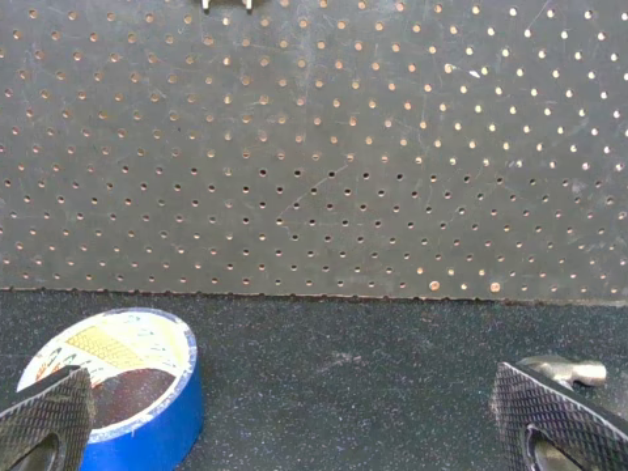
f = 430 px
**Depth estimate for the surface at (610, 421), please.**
71 mm.

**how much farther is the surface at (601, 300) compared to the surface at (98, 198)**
50 mm.

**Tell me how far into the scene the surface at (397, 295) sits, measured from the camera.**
358 mm.

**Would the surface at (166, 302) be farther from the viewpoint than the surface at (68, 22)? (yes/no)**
Yes.

